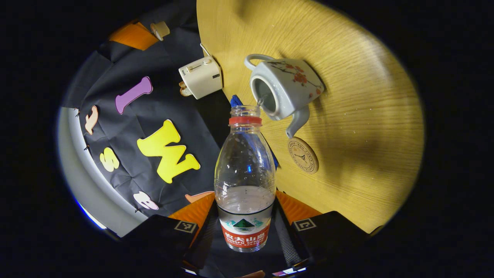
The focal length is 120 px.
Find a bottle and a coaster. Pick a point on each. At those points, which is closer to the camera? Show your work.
Bottle: at (244, 171), depth: about 8.9 cm
Coaster: at (302, 155), depth: about 30.4 cm
Compare the depths: 8.9 < 30.4
Closer: bottle
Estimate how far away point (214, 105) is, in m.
0.60
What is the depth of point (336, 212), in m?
0.06
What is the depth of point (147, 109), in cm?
50.5
